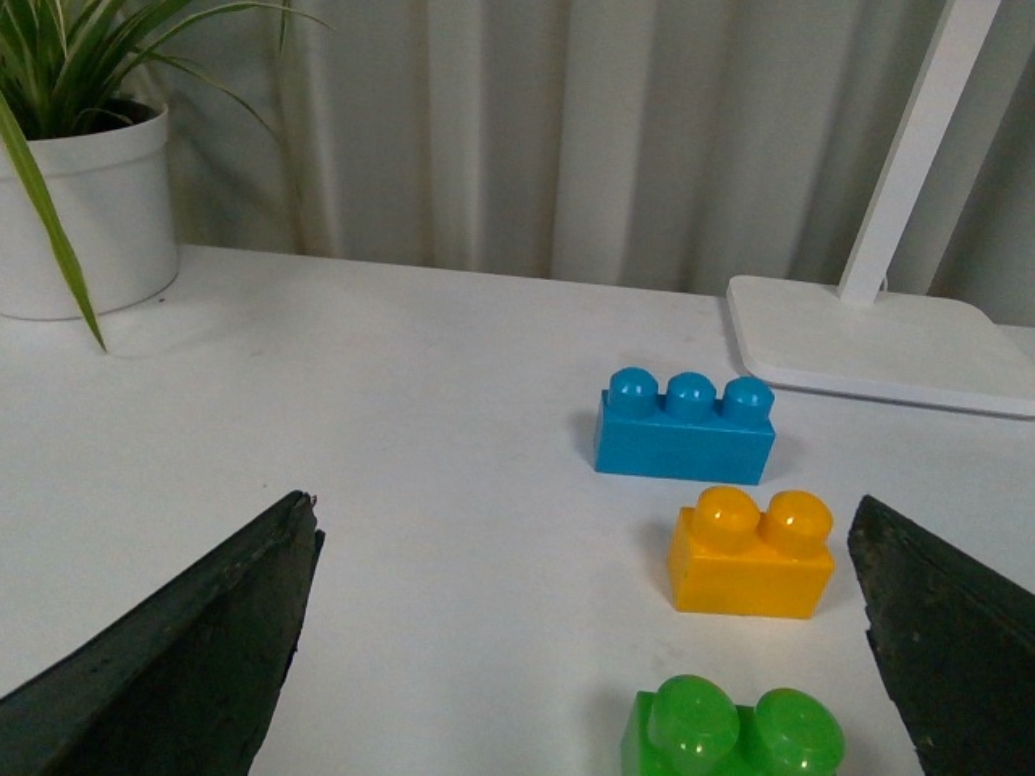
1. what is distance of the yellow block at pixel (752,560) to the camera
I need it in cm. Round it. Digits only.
28
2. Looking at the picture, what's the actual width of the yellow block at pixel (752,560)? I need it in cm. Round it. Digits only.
7
